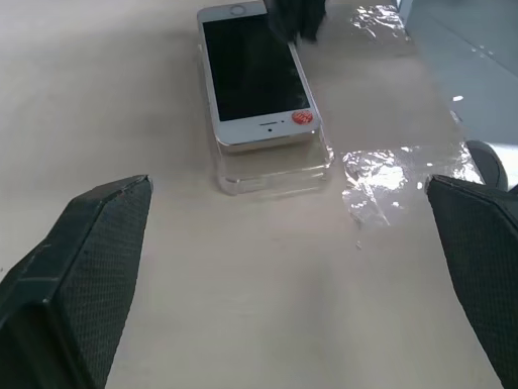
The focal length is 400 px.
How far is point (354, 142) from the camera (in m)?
0.209
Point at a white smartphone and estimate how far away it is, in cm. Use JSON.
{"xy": [261, 102], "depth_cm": 21.2}
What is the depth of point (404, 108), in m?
0.224
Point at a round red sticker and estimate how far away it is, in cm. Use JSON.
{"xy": [304, 117], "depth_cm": 20.5}
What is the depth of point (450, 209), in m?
0.089
